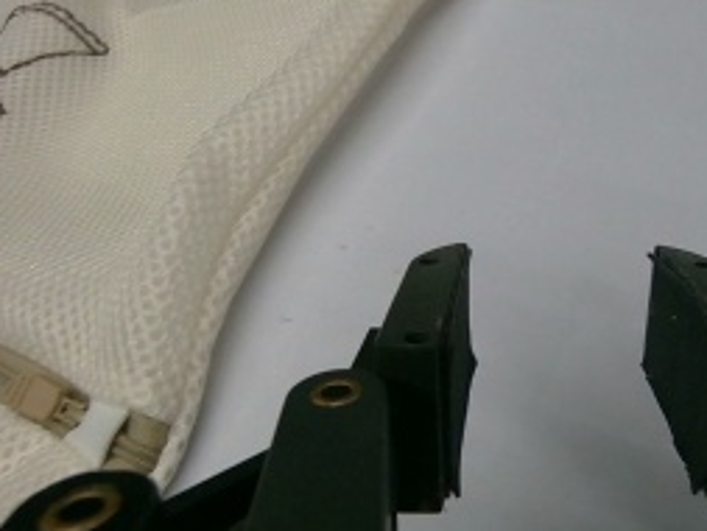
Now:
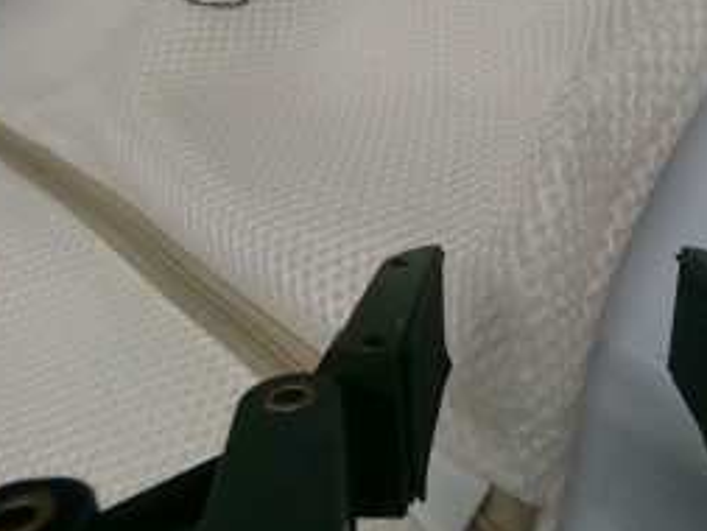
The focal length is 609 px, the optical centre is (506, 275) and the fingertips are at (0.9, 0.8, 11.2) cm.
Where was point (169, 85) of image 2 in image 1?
out of view
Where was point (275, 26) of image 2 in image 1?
[31, 130]
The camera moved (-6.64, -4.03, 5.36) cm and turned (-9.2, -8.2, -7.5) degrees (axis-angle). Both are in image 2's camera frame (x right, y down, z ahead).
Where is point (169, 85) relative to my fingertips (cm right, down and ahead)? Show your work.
Match in image 1: out of view, so can't triangulate
Depth by eye ≈ 21.0 cm
Right of the camera = (x − centre x) × depth / focal length = (169 − 506) × 21.0 / 609 = -11.6 cm
Down from the camera = (y − centre y) × depth / focal length = (85 − 275) × 21.0 / 609 = -6.6 cm
From the fingertips = (right, down, depth) − fingertips = (-11.6, -6.6, 21.0) − (0.9, 0.8, 11.2) = (-12.5, -7.4, 9.8) cm
Between the fingers? no
